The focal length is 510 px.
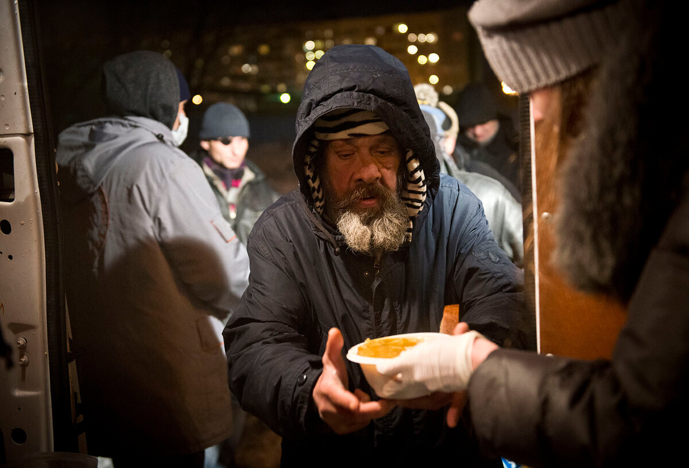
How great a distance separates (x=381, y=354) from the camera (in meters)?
1.53

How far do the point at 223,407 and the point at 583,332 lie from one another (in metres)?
1.84

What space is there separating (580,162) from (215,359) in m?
2.01

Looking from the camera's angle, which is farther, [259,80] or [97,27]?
[259,80]

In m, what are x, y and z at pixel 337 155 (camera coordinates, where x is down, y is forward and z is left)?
(-0.30, 1.98, 0.03)

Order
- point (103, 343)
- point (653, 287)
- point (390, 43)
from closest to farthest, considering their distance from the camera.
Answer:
point (653, 287) < point (103, 343) < point (390, 43)

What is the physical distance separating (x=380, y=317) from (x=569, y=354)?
2.13ft

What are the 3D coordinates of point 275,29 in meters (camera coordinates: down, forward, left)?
(-1.94, 4.86, 0.65)

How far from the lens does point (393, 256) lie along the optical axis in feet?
6.28

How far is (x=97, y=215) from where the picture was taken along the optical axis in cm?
232

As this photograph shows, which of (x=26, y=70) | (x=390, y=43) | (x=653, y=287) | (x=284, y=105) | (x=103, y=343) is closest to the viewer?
(x=653, y=287)

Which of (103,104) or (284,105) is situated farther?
(284,105)

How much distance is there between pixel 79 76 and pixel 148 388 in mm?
1580

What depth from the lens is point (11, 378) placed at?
2.06 meters

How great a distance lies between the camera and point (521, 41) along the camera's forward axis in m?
1.25

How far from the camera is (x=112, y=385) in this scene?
2.38 meters

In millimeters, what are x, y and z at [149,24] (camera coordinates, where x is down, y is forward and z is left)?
(-1108, 2713, 1031)

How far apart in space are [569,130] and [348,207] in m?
0.87

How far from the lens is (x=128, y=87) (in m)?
2.50

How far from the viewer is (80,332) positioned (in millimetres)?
2309

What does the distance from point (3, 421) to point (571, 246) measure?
2.22 metres

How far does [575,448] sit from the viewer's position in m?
1.05

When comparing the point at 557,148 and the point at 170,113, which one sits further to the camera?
the point at 170,113
